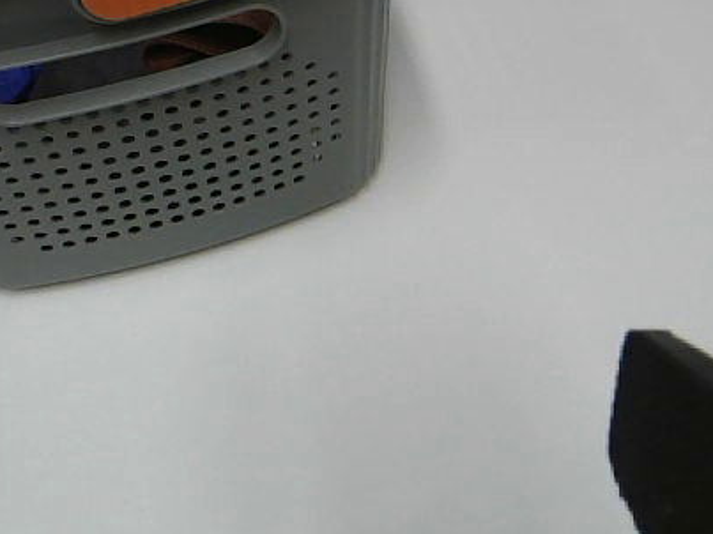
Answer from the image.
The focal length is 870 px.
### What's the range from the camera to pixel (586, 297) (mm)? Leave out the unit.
425

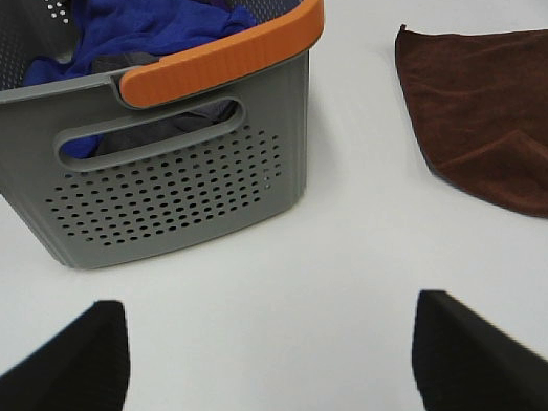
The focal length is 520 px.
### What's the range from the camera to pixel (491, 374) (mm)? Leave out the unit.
86

